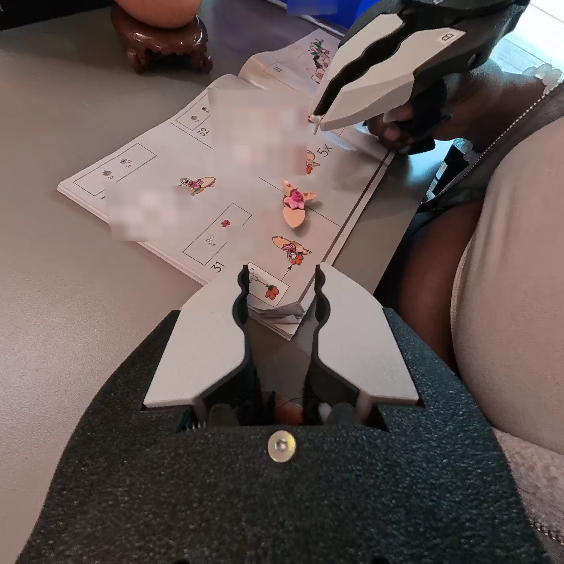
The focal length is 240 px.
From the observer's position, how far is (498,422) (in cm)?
12.3

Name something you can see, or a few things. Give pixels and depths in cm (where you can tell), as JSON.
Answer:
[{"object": "matte paper instruction booklet", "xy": [171, 183]}, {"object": "smooth grey bench", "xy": [61, 107], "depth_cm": 17.9}, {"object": "flower assembly", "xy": [295, 204], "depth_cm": 17.5}]

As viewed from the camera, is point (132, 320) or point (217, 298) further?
point (132, 320)

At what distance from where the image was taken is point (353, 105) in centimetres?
14.4

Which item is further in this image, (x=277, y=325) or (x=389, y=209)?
(x=389, y=209)

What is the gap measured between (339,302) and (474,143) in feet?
0.836

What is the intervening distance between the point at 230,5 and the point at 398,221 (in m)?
0.353

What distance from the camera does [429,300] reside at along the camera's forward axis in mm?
198

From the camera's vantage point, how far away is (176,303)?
0.139m

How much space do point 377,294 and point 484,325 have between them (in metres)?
0.103

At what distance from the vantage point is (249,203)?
0.590ft

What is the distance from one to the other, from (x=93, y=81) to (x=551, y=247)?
344mm

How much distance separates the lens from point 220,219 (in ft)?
0.551

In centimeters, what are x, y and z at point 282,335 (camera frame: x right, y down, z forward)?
(0.0, 3.2, 14.4)

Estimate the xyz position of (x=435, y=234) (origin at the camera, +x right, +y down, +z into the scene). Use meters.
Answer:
(0.145, -0.045, 0.223)

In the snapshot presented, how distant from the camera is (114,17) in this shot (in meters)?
0.197

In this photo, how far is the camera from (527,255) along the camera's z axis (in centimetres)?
13.6

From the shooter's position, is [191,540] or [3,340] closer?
[191,540]
